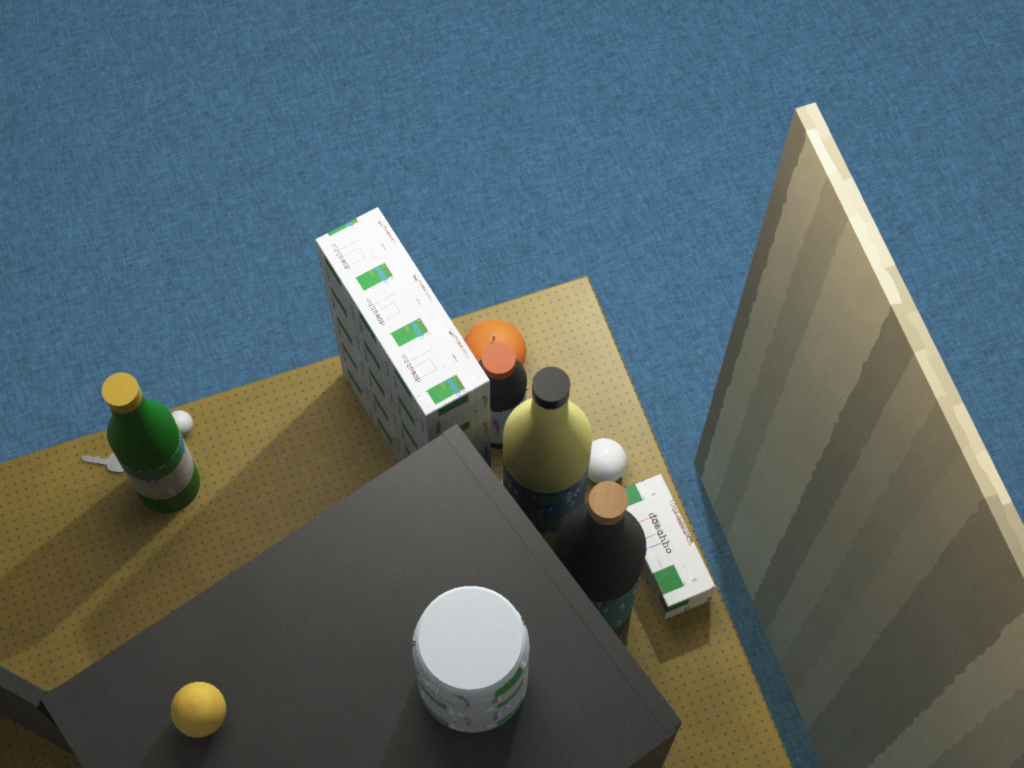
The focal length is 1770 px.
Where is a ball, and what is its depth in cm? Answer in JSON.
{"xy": [198, 709], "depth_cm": 126.9}
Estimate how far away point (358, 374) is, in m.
1.630
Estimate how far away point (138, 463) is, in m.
1.540
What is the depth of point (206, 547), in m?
1.651
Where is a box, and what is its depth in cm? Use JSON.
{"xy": [668, 550], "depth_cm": 160.6}
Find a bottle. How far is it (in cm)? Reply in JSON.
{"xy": [604, 552], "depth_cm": 141.2}
